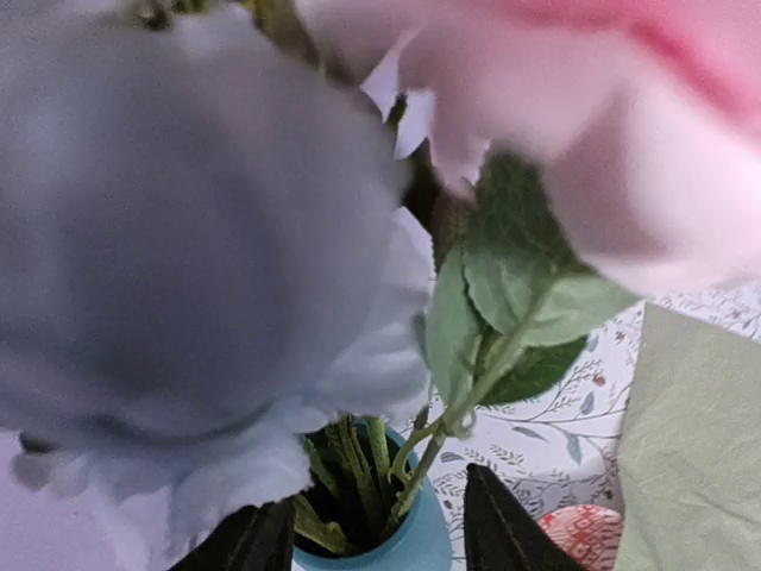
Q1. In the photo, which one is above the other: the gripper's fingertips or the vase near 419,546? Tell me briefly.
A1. In the photo, the gripper's fingertips are above the vase near 419,546.

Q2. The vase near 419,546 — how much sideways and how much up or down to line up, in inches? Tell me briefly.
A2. Go 0.7 inches to the right and 3.2 inches down.

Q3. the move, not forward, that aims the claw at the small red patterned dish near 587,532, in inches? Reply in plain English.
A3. Needs 6.4 inches to the right and 7.6 inches down to point at the small red patterned dish.

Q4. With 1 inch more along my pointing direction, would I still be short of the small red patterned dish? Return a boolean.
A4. true

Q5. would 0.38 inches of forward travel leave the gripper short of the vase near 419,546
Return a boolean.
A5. true

